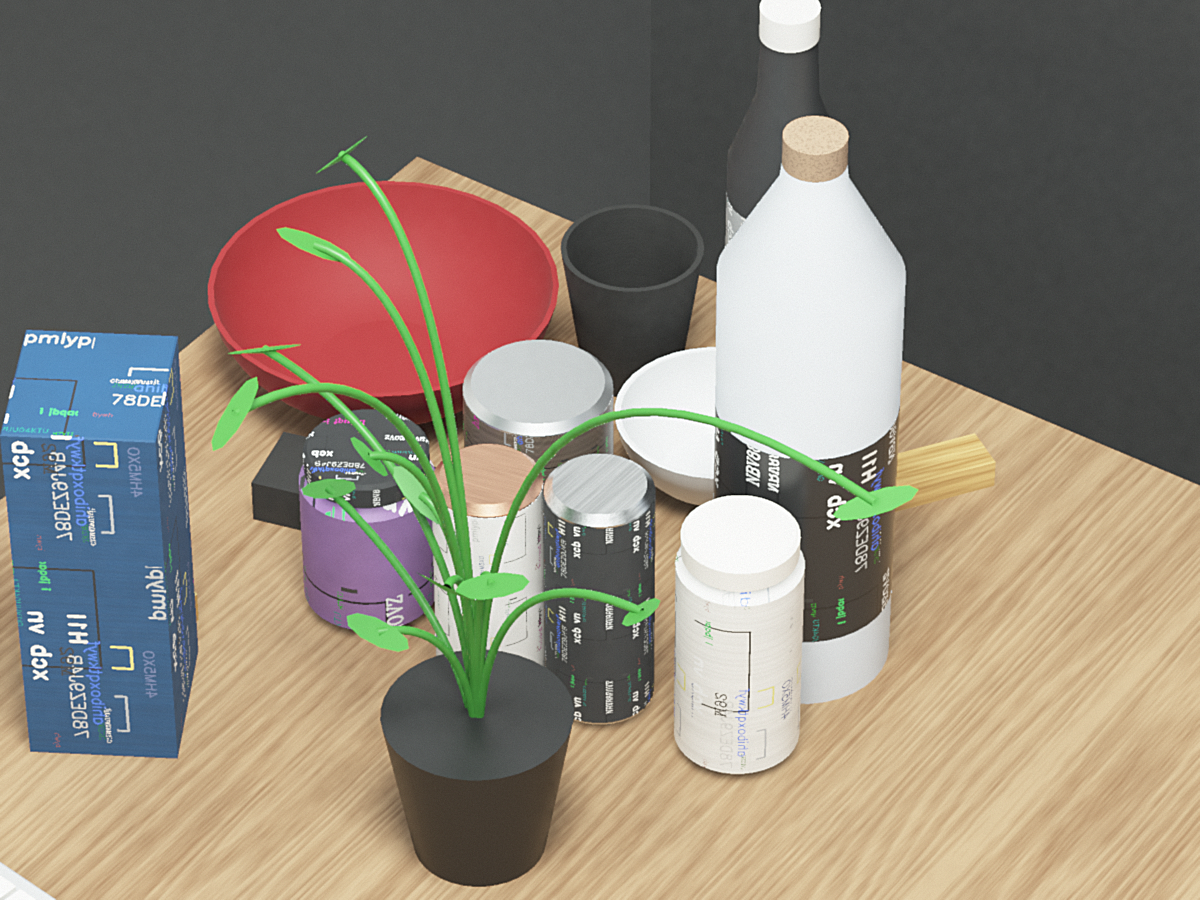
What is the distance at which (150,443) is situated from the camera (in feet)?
7.93

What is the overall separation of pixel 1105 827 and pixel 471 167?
160.2 centimetres

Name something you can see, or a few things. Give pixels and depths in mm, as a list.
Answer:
- jar (342, 545): 2574 mm

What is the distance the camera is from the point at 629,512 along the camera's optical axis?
2480 millimetres

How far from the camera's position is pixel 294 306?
2795 millimetres

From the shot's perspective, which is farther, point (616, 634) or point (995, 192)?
point (995, 192)

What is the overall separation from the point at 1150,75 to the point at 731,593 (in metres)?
0.58

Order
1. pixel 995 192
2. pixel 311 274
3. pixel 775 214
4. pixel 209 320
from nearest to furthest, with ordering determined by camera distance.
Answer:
pixel 775 214 < pixel 311 274 < pixel 995 192 < pixel 209 320

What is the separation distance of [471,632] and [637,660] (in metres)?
0.15

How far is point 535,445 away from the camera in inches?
101.17

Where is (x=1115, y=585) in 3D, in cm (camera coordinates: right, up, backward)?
(25.8, -6.8, -264.1)

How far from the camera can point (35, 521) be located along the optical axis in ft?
8.05

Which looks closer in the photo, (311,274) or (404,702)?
(404,702)

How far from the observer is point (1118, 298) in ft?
9.89

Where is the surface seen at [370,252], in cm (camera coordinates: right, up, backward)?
(-12.3, 10.5, -281.5)

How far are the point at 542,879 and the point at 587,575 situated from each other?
0.476 feet

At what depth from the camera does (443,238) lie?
2.81 metres

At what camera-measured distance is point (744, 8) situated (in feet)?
10.06
